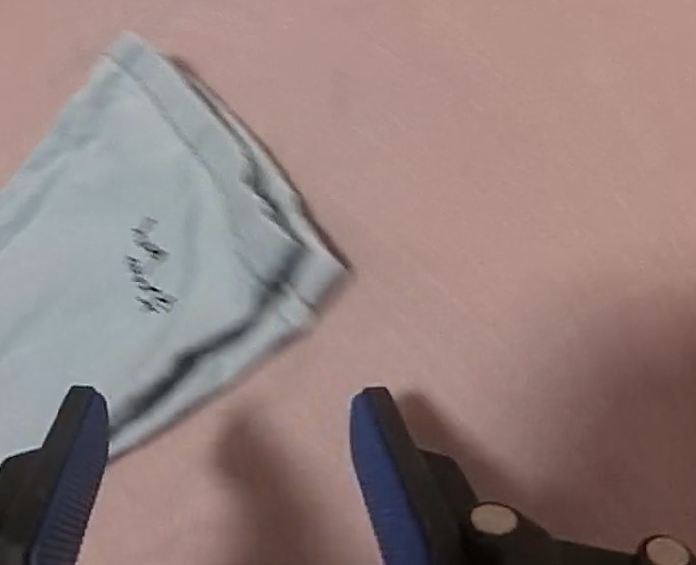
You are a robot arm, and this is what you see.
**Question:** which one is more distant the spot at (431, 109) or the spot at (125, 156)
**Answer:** spot at (125, 156)

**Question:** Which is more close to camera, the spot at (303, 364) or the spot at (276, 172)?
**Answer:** spot at (303, 364)

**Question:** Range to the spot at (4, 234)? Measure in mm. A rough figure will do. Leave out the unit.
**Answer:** 247

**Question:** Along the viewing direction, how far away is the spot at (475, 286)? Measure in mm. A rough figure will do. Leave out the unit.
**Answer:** 158

